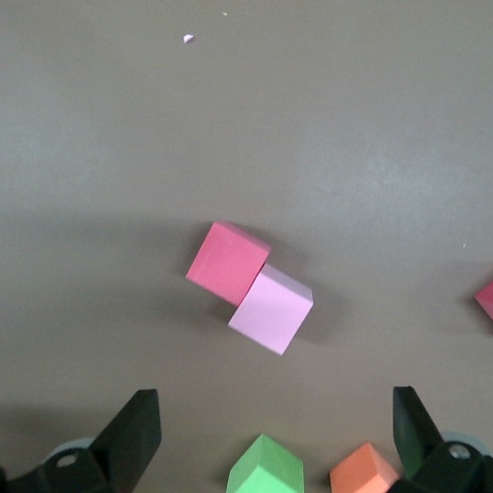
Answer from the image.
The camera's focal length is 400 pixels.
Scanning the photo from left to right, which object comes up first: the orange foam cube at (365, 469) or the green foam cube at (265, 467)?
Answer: the green foam cube
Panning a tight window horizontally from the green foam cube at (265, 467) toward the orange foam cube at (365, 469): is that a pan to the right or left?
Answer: right
